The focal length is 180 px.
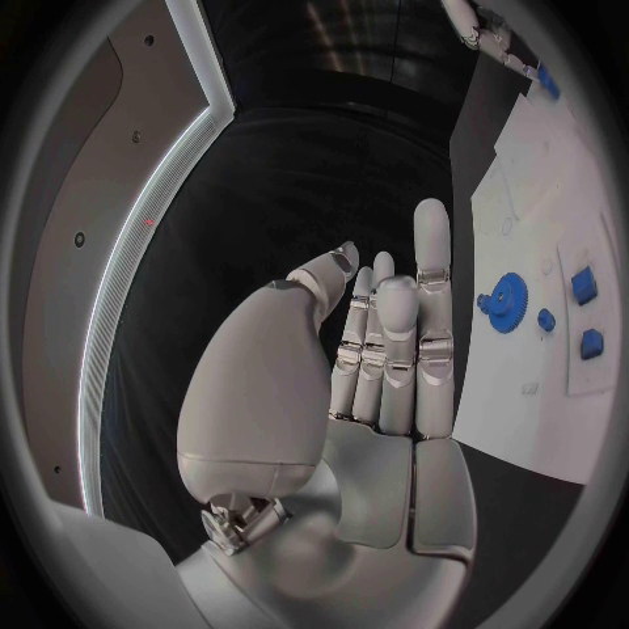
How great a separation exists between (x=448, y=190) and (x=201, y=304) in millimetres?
1164

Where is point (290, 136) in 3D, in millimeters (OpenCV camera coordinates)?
(-148, -789, 792)

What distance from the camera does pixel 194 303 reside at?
0.683 m

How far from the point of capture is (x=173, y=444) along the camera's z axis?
0.569m

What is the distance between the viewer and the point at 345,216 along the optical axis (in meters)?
0.634

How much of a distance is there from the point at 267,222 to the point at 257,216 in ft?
0.214

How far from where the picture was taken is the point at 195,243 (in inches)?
29.73

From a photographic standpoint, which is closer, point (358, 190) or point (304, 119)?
point (358, 190)

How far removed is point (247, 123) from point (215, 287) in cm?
102.2

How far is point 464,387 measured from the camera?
0.665ft

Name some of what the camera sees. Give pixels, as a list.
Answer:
- gear (507,300)

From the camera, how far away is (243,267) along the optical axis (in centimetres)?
66.7

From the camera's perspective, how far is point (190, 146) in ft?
2.819

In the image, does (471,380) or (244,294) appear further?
(244,294)

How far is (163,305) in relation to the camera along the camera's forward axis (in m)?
0.723

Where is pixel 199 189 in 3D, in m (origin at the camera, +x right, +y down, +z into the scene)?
(-0.720, -0.620, 0.851)

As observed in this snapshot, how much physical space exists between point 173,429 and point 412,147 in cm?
156.0

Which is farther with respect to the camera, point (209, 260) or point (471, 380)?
point (209, 260)
